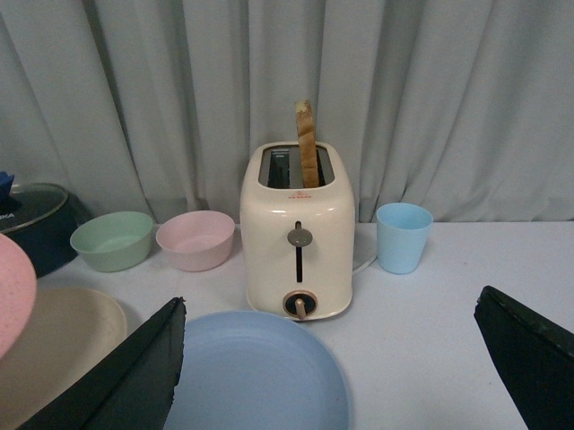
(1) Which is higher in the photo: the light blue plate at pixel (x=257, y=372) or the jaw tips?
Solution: The jaw tips are higher in the photo.
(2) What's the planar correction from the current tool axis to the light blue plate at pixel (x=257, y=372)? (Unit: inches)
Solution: Shift 1.6 inches left and 10.2 inches down.
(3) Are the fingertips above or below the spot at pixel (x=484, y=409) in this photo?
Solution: In the photo, the fingertips are above the spot at pixel (x=484, y=409).
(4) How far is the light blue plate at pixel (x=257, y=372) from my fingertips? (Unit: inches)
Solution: Something like 12.3 inches.
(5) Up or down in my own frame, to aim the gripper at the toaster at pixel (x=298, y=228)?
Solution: To aim directly at the toaster at pixel (x=298, y=228), the end effector must shift, in its own frame, down.
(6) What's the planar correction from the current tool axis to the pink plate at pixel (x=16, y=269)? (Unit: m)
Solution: It's 0.282 meters left and 0.153 meters down in the gripper's frame.
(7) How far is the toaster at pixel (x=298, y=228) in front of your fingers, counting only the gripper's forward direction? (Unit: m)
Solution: 0.231 meters or so.
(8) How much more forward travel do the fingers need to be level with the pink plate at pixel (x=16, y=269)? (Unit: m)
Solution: It's 0.207 meters.
